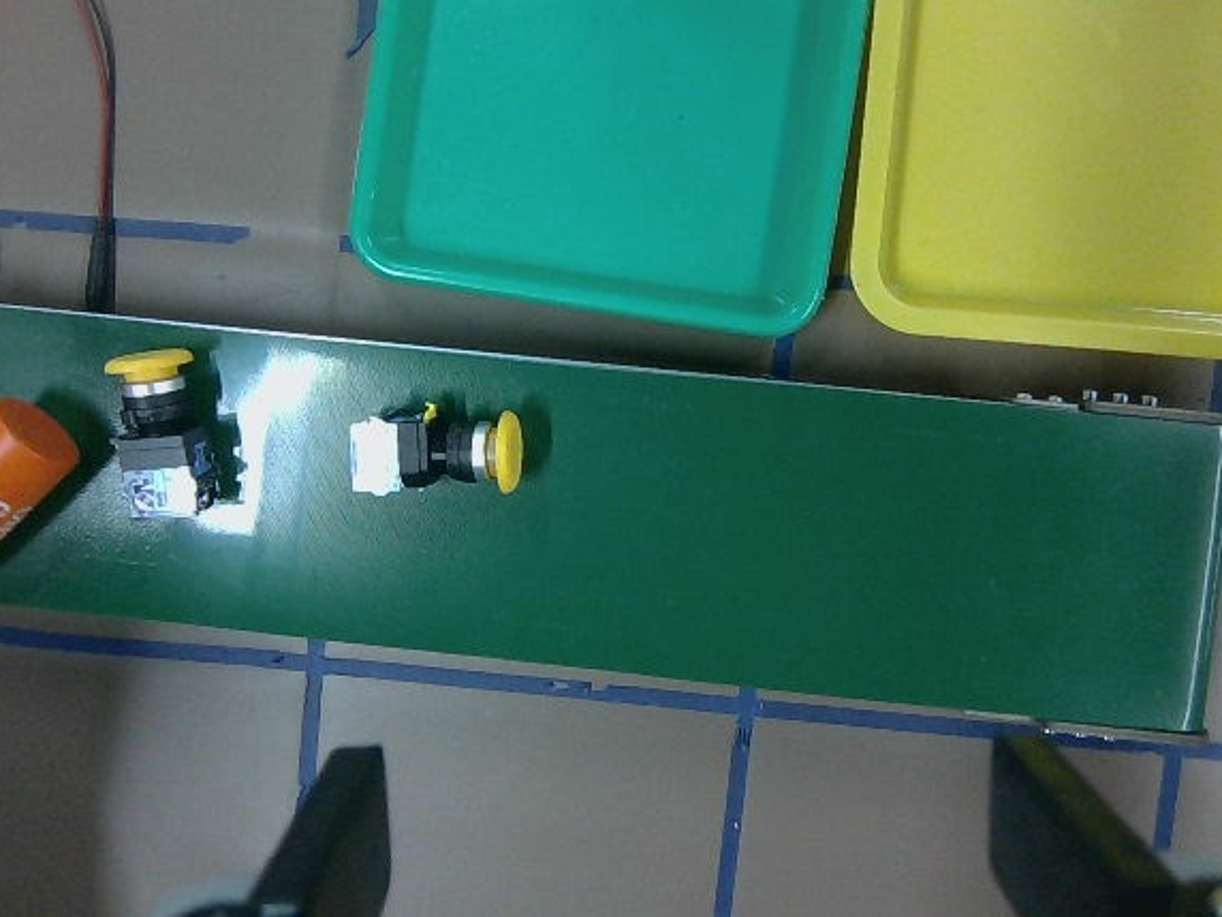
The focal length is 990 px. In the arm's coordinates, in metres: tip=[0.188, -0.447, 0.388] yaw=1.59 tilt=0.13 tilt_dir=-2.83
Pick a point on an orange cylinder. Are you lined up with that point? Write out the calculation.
Orange cylinder: pixel (13, 456)
Where the gripper would land: (662, 531)
Offset right in the picture ~ -0.301 m
Offset up in the picture ~ 0.044 m
Picture right, in the arm's axes = (cos(yaw), sin(yaw)) = (cos(1.59), sin(1.59)) = (-0.019, 1.000)
Picture up, in the arm's axes = (-sin(yaw), cos(yaw)) = (-1.000, -0.019)
Move = offset right * picture right + offset up * picture up = -0.301 * (-0.019, 1.000) + 0.044 * (-1.000, -0.019) = (-0.038, -0.302) m
New position = tip + move = (0.188, -0.447) + (-0.038, -0.302) = (0.150, -0.749) m
Distance to move = sqrt((-0.038)**2 + (-0.302)**2) = 0.304 m
Lined up (within 0.02 m)? 0.304 >= 0.02, so no
